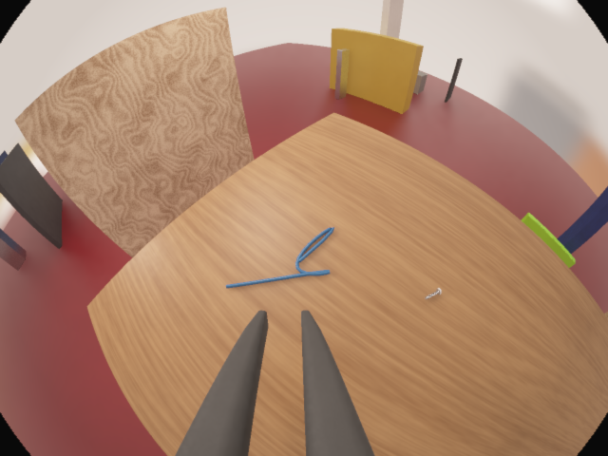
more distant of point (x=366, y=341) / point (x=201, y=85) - point (x=201, y=85)
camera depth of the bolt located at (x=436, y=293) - 19.8 cm
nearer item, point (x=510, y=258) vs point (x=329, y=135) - point (x=510, y=258)
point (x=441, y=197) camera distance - 27.9 cm
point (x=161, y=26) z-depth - 27.6 cm
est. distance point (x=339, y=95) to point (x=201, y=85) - 179.0 cm
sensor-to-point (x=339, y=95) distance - 188.0 cm
